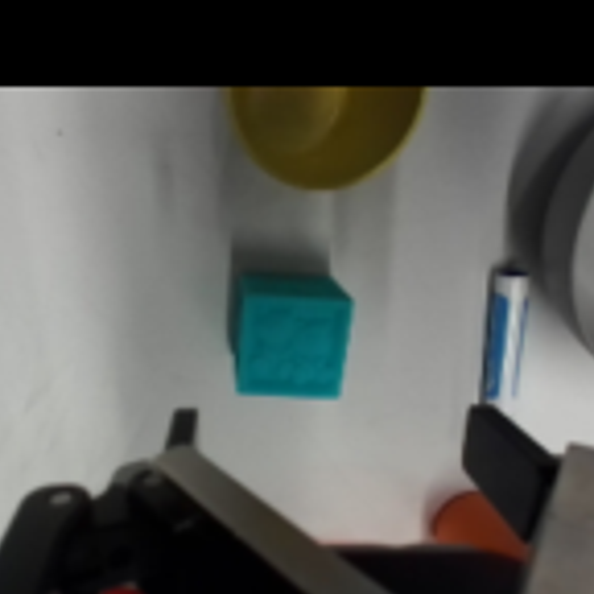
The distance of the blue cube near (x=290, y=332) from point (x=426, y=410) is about 5.2 inches.
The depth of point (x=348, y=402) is 12.9 inches.
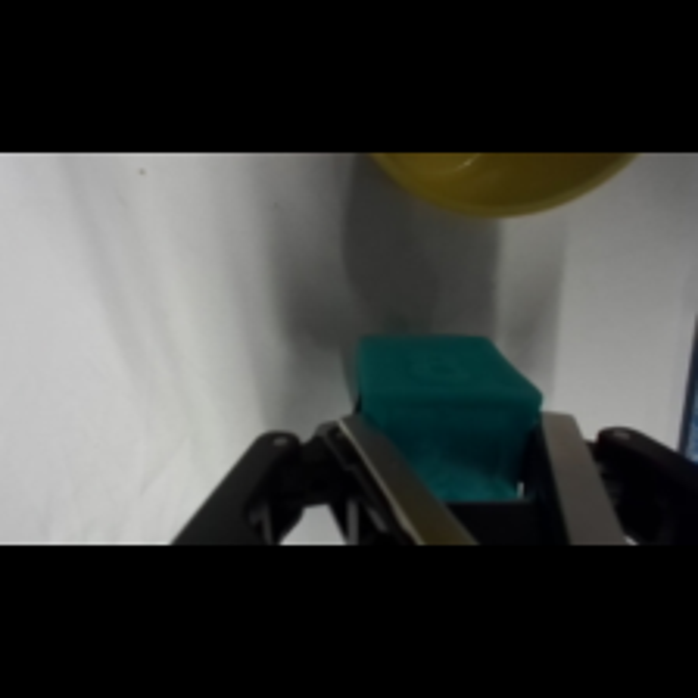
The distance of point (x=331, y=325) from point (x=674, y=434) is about 7.4 inches.
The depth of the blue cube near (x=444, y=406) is 4.3 inches.
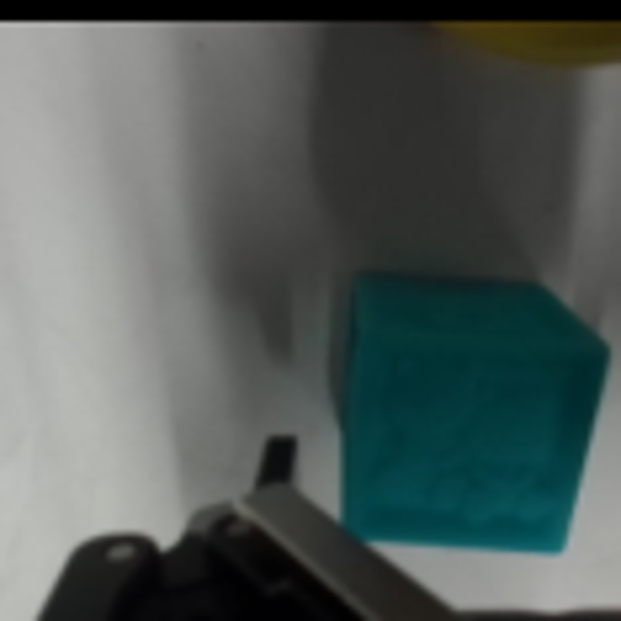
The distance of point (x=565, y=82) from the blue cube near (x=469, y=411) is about 3.6 inches.
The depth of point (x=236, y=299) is 7.4 inches.
